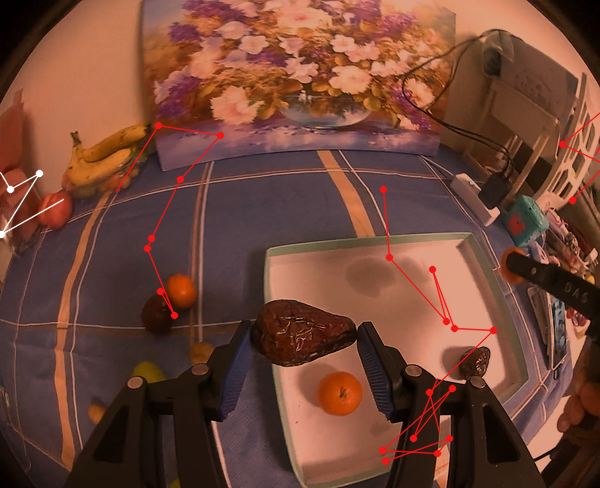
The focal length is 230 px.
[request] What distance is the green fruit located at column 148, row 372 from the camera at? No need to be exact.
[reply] About 0.15 m.
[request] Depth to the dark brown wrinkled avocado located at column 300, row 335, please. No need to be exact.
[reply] About 0.10 m.
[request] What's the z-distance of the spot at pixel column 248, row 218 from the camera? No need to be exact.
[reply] About 0.28 m.
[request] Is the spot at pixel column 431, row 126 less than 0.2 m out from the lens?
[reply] No.
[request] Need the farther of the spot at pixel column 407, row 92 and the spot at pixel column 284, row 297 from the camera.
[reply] The spot at pixel column 407, row 92.
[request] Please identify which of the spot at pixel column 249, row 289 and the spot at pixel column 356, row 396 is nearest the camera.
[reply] The spot at pixel column 356, row 396.
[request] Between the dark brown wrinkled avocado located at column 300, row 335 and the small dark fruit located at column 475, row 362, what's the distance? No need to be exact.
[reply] About 0.20 m.
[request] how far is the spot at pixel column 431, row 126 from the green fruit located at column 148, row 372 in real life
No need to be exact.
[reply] About 0.62 m.
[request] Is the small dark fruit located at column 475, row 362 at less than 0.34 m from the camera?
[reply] Yes.
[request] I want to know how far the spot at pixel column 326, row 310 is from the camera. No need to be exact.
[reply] About 0.23 m.
